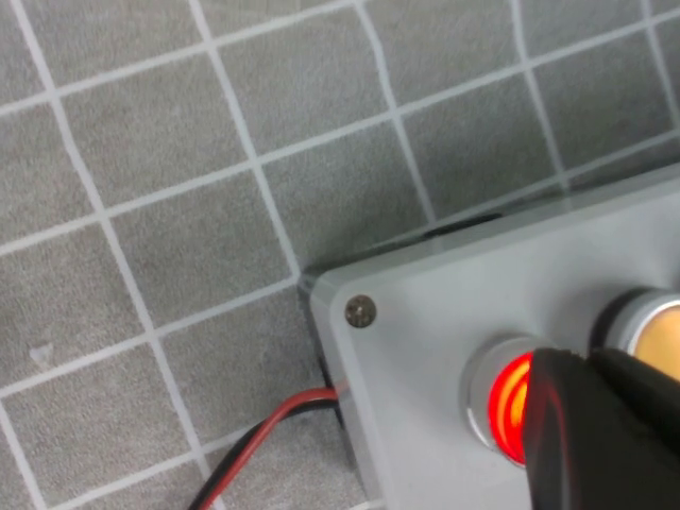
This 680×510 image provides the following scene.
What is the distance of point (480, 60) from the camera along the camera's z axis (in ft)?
0.677

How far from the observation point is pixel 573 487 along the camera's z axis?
0.252 ft

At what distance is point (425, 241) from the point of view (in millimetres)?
197

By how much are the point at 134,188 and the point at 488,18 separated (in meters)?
0.123

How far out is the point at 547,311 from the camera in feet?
0.461

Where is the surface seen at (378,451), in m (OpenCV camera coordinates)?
(0.010, 0.041, 0.140)

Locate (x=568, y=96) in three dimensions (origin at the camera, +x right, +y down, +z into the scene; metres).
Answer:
(0.077, -0.054, 0.211)

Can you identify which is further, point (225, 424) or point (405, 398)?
point (225, 424)

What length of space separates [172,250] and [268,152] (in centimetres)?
4.1

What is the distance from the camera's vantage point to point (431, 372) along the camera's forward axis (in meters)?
0.137

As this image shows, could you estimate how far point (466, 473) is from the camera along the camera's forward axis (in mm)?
140

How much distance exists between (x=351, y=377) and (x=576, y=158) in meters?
0.120

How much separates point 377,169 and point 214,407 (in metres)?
0.089

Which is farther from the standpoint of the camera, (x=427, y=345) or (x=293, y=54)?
(x=293, y=54)

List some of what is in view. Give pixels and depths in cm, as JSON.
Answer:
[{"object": "glowing button switch", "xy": [509, 402], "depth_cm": 12.8}]

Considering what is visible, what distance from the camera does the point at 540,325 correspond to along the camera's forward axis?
140mm

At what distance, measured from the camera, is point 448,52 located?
20.5 cm
